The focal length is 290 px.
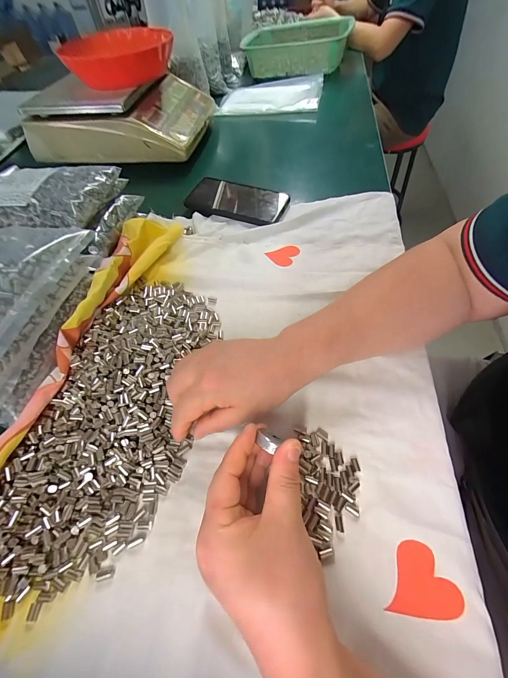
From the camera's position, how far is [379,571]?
0.661 feet

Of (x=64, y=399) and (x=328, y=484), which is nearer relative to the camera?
(x=328, y=484)

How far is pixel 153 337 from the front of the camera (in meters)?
0.313

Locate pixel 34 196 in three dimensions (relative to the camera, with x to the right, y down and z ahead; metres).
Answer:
(-0.257, -0.166, 0.336)

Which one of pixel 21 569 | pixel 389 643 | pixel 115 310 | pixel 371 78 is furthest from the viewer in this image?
pixel 371 78

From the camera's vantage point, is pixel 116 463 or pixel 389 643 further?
pixel 116 463

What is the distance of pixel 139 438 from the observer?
0.256 m

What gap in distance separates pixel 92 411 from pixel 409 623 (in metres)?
0.287

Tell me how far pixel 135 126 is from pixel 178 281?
0.340 m

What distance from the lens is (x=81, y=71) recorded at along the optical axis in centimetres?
50.2

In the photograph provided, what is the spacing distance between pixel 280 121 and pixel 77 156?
460 millimetres

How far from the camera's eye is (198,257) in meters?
0.399

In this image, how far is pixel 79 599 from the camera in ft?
0.669

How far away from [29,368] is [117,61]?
0.538 metres

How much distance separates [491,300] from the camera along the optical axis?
0.861 ft

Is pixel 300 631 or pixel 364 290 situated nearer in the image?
pixel 300 631

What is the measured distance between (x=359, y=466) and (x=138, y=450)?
0.190 meters

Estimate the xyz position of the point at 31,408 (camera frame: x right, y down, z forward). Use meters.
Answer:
(-0.197, 0.062, 0.255)

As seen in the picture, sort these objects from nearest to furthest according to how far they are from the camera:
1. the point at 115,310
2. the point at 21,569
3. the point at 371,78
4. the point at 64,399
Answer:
the point at 21,569, the point at 64,399, the point at 115,310, the point at 371,78

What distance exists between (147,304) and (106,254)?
88 millimetres

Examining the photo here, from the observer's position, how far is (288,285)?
35.9cm

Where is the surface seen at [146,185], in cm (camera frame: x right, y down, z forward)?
(-21.8, -31.2, 58.3)

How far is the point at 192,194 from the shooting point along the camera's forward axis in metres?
0.472
